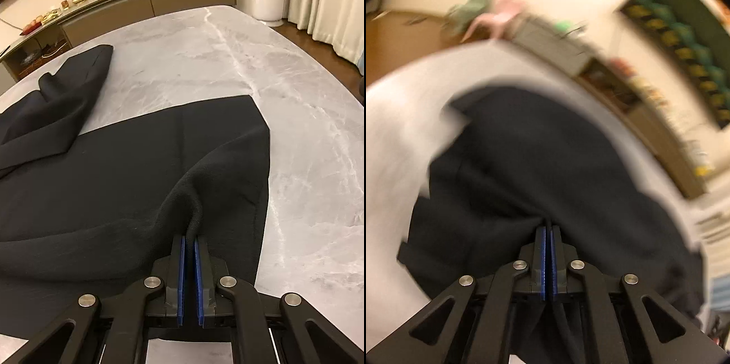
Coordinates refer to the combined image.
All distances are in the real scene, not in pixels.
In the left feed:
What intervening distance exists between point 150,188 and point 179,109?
86 millimetres

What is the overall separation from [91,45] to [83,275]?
420 millimetres

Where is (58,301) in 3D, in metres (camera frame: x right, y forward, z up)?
(-0.098, 0.127, -0.093)

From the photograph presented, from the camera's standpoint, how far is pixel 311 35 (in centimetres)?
110.8

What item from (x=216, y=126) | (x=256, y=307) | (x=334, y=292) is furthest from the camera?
(x=216, y=126)

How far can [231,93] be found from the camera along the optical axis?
0.204 metres

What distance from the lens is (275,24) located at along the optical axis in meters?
1.172

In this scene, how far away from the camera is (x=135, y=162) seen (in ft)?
0.577

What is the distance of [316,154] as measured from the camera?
6.23 inches

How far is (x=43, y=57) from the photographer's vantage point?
3.568 feet

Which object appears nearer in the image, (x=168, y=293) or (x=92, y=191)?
(x=168, y=293)

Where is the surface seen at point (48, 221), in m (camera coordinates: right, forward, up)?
(-0.121, 0.163, -0.035)

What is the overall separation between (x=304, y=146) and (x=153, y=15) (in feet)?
4.603

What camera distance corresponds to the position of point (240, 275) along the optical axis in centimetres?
12.2

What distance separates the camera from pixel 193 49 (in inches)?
10.25

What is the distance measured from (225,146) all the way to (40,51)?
1.759m

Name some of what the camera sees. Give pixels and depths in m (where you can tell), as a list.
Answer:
- black garment [57,193]: 0.175 m
- grey marble table [324,159]: 0.155 m
- long sideboard [118,5]

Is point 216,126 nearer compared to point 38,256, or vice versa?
point 38,256
